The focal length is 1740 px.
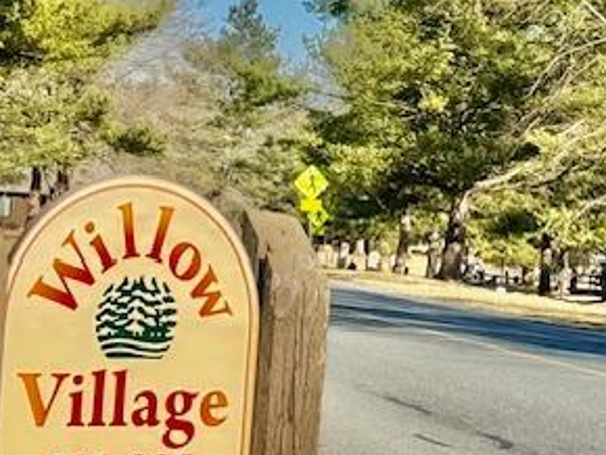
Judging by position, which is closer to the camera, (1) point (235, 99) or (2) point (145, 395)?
(2) point (145, 395)

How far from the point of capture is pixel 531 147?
4912cm

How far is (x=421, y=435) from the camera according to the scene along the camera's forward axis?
12862 millimetres

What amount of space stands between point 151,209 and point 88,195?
0.15m

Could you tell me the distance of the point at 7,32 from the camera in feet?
96.3

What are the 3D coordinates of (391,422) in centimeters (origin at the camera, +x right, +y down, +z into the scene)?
(68, 151, 1345)

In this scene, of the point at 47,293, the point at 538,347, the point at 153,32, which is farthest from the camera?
the point at 153,32

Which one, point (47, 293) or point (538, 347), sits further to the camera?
point (538, 347)

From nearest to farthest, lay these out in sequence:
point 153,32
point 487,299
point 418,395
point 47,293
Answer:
point 47,293, point 418,395, point 487,299, point 153,32

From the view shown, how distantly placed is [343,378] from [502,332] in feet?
28.2

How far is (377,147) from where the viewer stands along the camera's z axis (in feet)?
165

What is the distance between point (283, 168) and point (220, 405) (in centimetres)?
6657

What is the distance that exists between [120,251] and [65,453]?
0.49 m

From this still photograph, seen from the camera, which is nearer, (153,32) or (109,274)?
(109,274)

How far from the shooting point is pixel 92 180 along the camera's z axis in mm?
4050

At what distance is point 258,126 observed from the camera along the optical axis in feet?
236

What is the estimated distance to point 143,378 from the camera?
414cm

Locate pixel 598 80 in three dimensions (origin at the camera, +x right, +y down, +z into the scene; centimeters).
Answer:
(710, -354, 4172)

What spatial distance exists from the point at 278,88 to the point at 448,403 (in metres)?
55.8

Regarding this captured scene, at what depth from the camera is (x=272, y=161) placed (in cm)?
7125

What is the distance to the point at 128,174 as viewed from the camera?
13.4 feet

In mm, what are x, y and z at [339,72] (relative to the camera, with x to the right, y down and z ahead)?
(1124, -4785, 53252)

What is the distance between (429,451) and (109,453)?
810cm
